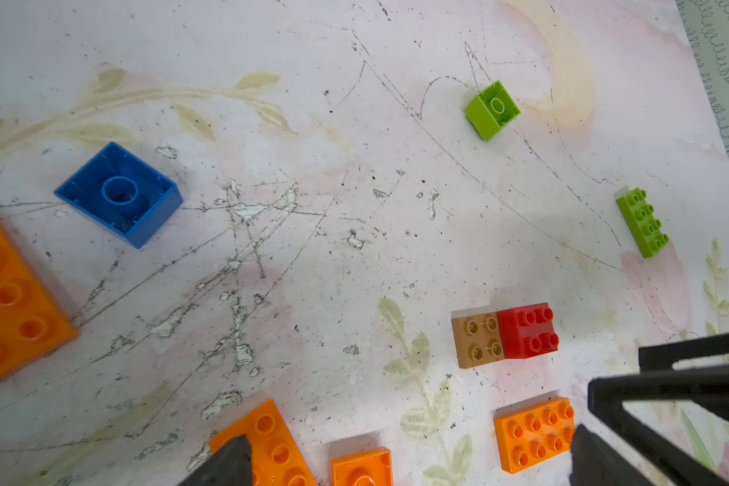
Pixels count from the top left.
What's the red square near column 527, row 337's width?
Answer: Roughly 3.7 cm
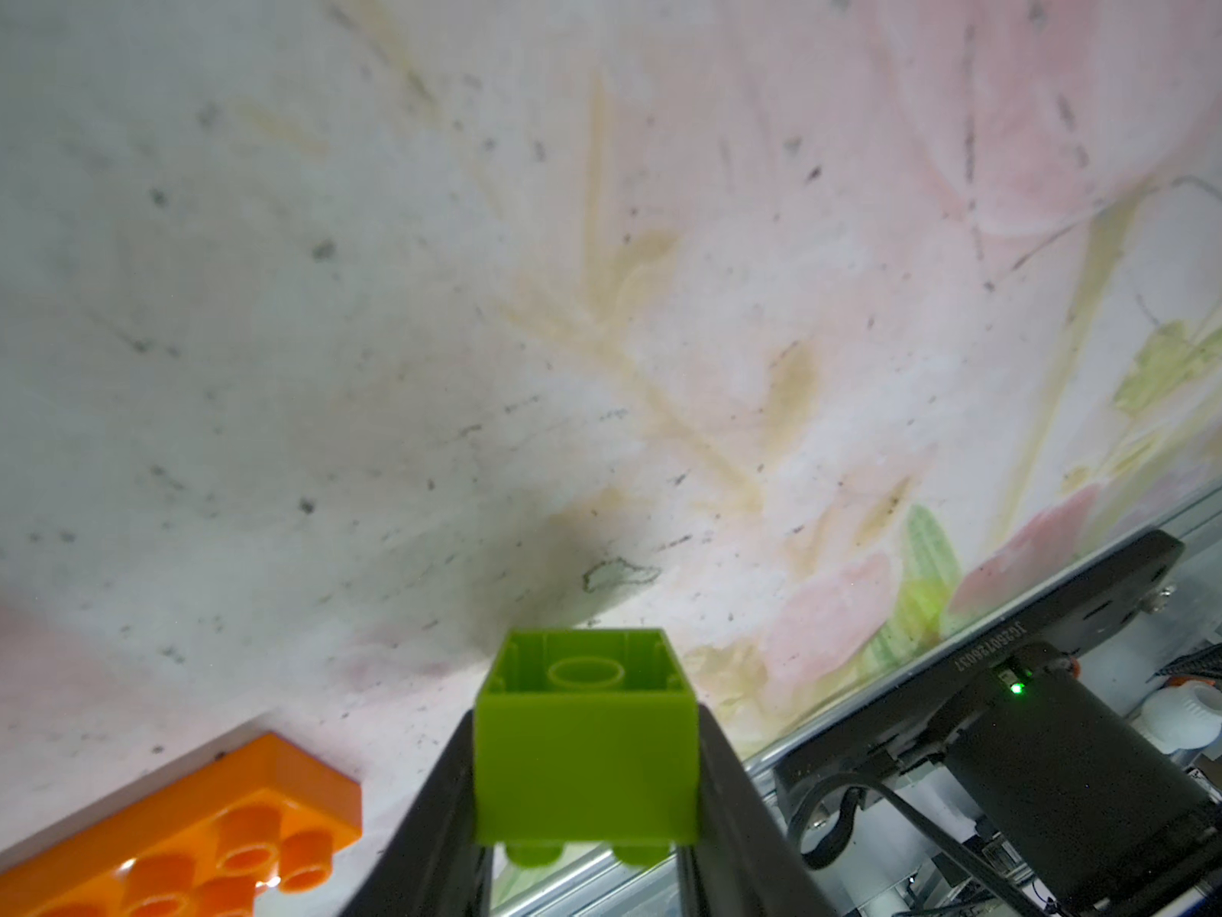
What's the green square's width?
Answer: Roughly 3.1 cm
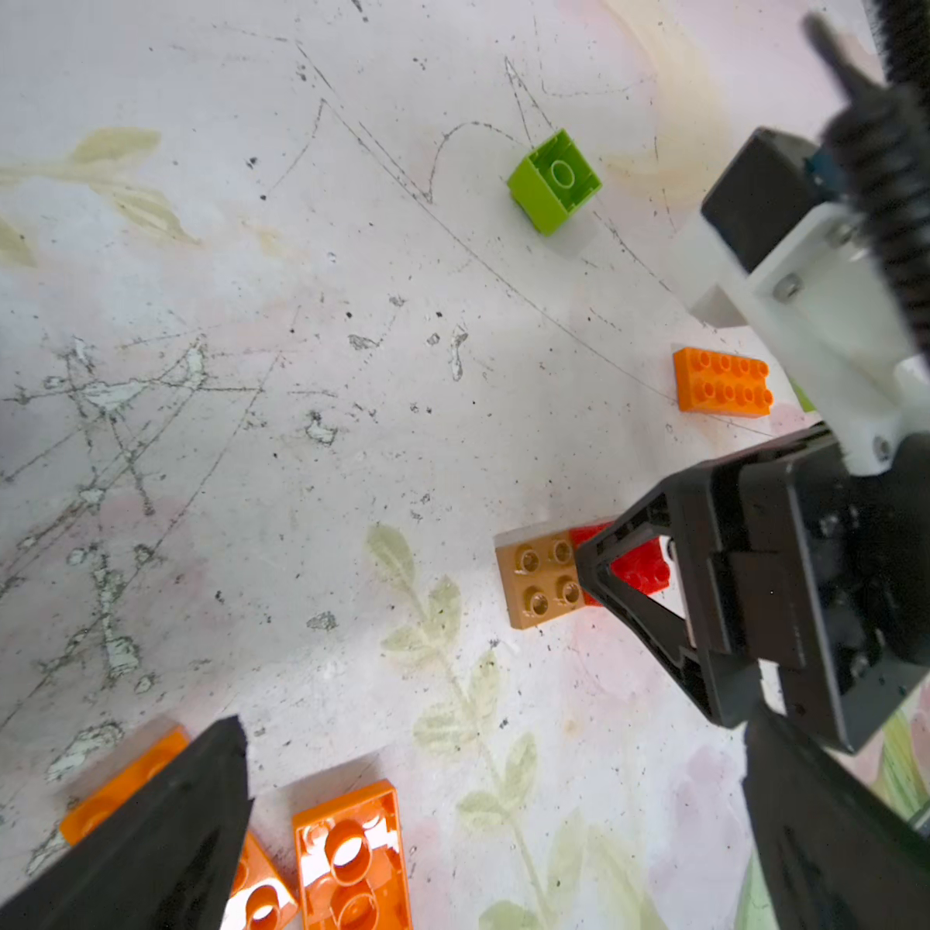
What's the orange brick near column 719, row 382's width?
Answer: Roughly 3.3 cm
